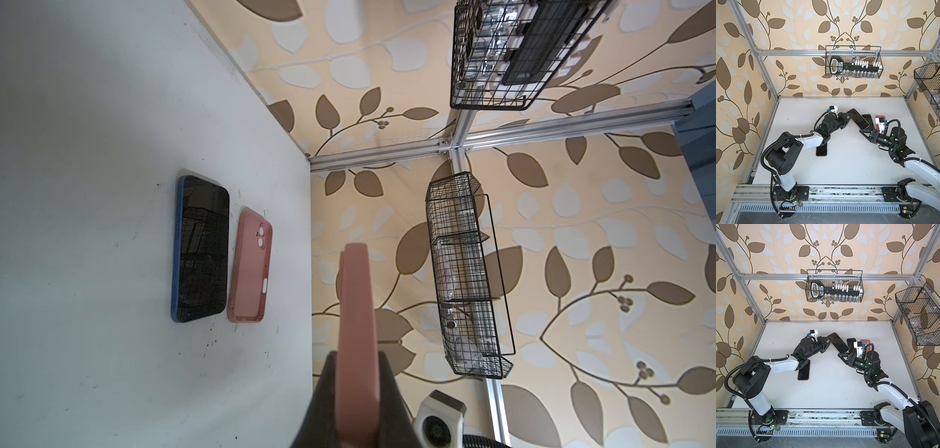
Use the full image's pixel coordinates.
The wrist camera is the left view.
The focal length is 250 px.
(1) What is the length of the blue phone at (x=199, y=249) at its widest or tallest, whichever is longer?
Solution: 14.9 centimetres
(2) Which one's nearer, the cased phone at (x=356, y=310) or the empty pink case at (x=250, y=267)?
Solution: the cased phone
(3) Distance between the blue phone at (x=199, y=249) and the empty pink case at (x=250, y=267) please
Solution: 10.3 centimetres
